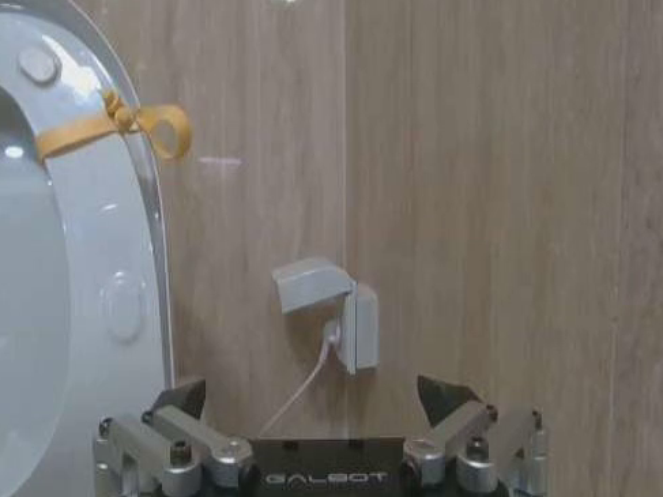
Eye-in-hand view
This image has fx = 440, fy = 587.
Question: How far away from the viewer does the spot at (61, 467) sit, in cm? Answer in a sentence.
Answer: The camera sees the spot at (61, 467) at a depth of 32.9 cm.

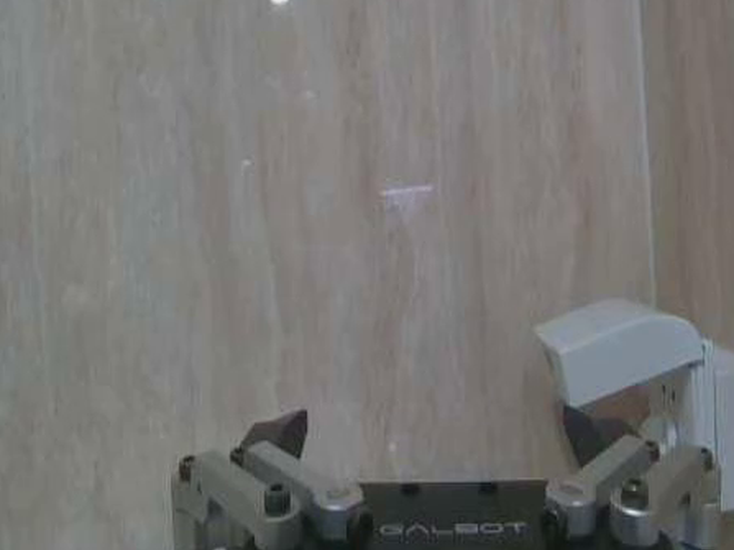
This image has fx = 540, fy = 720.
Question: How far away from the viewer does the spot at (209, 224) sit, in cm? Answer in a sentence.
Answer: The camera sees the spot at (209, 224) at a depth of 50.3 cm.

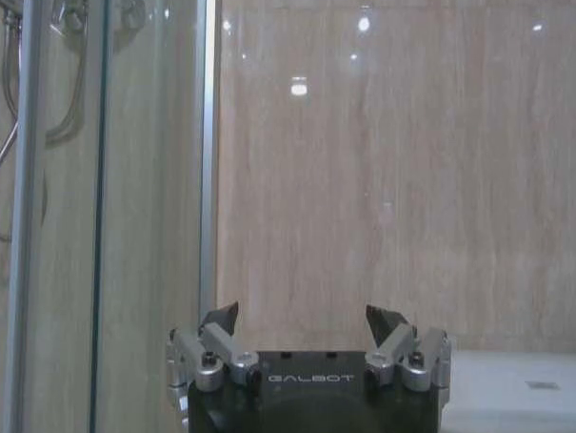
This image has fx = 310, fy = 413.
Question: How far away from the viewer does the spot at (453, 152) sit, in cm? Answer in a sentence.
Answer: The camera sees the spot at (453, 152) at a depth of 70.5 cm.

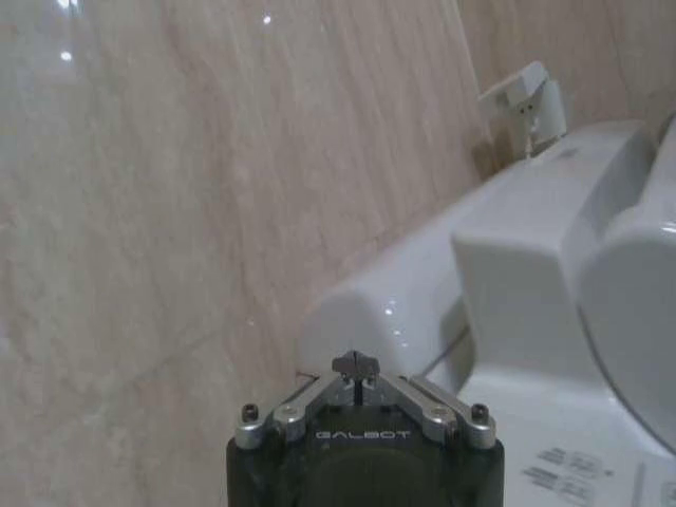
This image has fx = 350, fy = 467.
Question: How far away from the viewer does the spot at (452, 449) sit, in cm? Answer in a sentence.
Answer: The camera sees the spot at (452, 449) at a depth of 12.2 cm.

